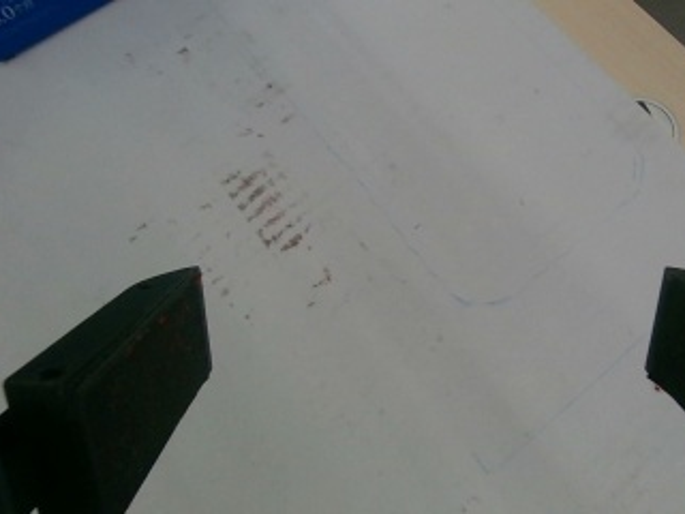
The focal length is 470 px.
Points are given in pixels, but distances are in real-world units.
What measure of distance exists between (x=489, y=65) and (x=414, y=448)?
27.9 centimetres

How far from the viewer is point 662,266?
294mm

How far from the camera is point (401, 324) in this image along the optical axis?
0.30 meters

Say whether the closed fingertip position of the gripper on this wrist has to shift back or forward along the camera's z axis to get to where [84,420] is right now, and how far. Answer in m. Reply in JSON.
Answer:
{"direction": "back", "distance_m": 0.050}

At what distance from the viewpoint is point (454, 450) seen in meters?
0.28

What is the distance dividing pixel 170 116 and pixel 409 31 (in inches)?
7.62

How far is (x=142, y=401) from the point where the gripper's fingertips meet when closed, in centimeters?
6.4

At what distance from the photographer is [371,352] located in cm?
29.6

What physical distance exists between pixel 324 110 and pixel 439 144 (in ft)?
0.29

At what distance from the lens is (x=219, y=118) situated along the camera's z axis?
0.35 m

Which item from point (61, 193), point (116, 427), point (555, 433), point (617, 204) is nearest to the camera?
point (116, 427)

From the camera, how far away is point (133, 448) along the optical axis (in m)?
0.07

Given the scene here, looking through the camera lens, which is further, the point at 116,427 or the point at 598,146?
the point at 598,146

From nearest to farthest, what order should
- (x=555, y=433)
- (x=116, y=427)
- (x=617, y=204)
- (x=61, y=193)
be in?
1. (x=116, y=427)
2. (x=555, y=433)
3. (x=617, y=204)
4. (x=61, y=193)

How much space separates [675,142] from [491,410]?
0.777 feet

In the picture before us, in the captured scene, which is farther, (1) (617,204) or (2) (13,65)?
(2) (13,65)

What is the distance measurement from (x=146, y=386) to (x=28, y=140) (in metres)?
0.36

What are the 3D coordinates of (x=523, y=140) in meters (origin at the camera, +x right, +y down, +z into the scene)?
(0.132, -0.085, 0.327)

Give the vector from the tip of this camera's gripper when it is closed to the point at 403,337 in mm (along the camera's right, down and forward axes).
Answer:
(21, 45, 185)

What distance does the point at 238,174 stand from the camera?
336 millimetres

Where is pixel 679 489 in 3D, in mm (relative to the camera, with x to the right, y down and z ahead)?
(200, 138, 258)

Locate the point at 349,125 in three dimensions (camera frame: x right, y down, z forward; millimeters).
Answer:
(6, -96, 340)

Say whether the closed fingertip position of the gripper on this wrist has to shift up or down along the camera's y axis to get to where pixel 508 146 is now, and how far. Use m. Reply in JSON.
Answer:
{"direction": "up", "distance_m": 0.086}

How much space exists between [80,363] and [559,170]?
0.33 metres

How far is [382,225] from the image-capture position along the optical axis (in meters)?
0.32

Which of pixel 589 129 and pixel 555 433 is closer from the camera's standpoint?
pixel 555 433

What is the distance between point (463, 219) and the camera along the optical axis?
31.4 centimetres
